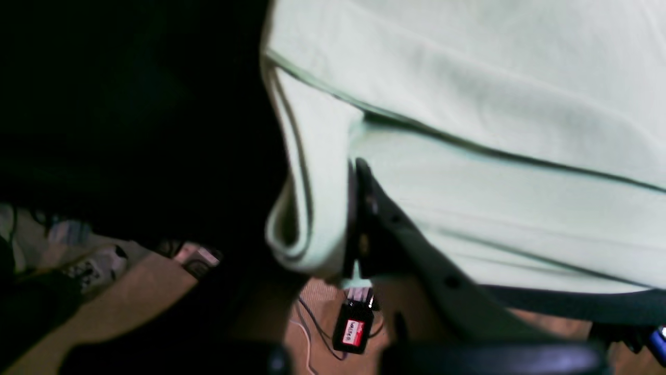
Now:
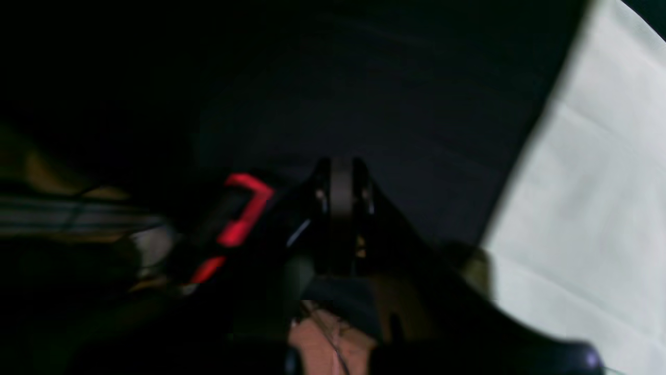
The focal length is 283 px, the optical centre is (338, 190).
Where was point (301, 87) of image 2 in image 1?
out of view
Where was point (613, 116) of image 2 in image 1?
out of view
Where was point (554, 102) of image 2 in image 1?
out of view
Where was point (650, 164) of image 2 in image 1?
out of view
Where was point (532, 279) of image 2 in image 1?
[391, 50]
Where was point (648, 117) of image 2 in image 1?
out of view
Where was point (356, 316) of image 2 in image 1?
[88, 190]
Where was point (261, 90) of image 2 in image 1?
out of view
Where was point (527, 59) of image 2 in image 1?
out of view
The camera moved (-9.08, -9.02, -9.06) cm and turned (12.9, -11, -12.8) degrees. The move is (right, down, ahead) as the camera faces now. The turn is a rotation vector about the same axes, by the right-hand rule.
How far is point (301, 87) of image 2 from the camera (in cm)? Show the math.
Same point in image 1: out of view, so can't triangulate
Depth: about 24.6 cm
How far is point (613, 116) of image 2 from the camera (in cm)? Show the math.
Same point in image 1: out of view, so can't triangulate
Depth: about 22.3 cm
